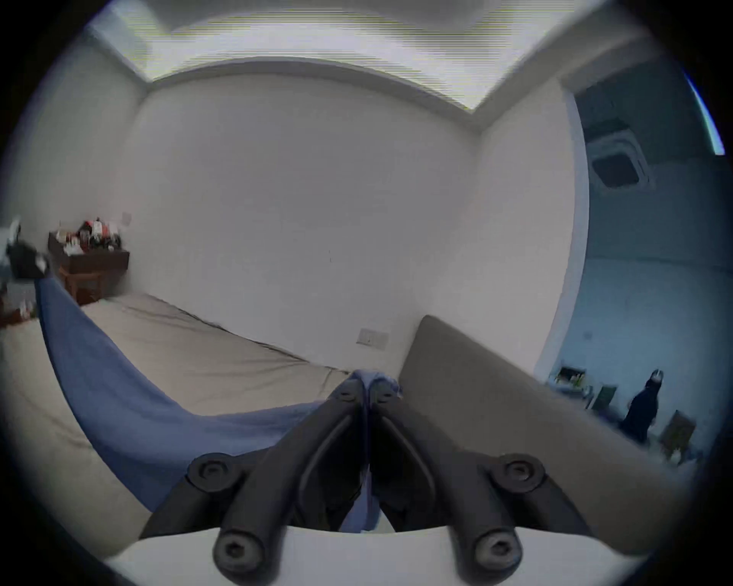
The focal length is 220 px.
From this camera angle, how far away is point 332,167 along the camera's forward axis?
1.14 metres

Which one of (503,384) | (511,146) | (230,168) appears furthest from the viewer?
(230,168)

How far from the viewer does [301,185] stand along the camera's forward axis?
1.14 m

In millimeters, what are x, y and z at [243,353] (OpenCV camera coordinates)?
(-676, 328, 1047)

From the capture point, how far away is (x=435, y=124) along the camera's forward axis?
1154mm

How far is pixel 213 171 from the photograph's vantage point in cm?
104.5

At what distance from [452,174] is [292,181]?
1.01 meters

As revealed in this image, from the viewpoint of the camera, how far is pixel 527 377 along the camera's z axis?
1.591 ft

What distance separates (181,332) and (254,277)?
1.800 feet

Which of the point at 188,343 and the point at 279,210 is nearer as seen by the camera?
the point at 188,343

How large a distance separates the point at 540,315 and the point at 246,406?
108.6 centimetres

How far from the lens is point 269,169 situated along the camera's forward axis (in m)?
1.10

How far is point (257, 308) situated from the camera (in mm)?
1205

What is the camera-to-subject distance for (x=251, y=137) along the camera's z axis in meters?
1.04

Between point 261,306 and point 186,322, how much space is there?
0.52 m

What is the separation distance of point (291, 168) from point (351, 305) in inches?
35.74

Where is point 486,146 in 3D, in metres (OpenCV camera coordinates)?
(0.794, -0.974, 1.077)

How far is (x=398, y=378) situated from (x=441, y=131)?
5.581ft

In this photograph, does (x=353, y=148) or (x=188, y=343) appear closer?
(x=188, y=343)

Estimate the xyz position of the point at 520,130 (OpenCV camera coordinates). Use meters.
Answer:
(0.816, -0.863, 0.733)

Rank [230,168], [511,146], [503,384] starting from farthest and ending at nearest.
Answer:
[230,168], [511,146], [503,384]

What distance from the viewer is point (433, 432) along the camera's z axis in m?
0.06

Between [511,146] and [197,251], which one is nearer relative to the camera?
[511,146]
